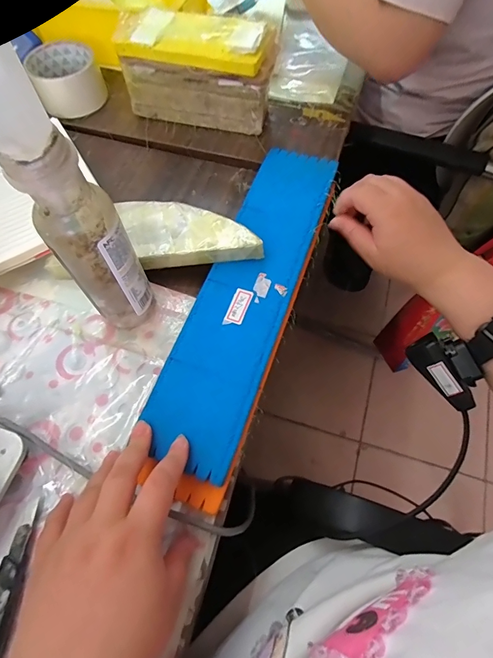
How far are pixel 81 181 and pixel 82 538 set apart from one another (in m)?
0.216

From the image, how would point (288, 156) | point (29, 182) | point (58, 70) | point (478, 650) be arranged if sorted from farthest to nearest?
point (58, 70) → point (288, 156) → point (29, 182) → point (478, 650)

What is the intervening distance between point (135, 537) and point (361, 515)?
0.699ft

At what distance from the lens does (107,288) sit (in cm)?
29.0

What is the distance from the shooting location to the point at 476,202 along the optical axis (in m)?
0.567

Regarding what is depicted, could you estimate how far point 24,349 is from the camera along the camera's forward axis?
346 millimetres

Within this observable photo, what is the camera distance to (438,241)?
0.322 meters

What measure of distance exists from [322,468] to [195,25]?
991mm

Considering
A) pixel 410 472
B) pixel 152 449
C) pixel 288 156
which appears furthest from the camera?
pixel 410 472

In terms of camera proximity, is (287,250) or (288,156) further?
(288,156)

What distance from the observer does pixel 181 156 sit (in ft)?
1.462

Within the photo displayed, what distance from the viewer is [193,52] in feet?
1.239

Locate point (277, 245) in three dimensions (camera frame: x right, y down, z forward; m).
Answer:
(0.030, -0.080, 0.359)

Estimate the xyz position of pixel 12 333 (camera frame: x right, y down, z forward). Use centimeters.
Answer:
(-22.0, 0.4, 35.1)

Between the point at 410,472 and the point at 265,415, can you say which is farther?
the point at 265,415

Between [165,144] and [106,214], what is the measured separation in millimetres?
249

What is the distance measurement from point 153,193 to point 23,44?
282mm

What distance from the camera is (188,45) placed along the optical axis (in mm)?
377

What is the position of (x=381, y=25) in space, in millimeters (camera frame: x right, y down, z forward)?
(142, -319, 392)

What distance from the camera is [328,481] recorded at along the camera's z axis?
104.3 centimetres

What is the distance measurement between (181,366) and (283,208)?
0.191m

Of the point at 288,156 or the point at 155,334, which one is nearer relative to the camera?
the point at 155,334

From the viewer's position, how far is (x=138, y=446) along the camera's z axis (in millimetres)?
266
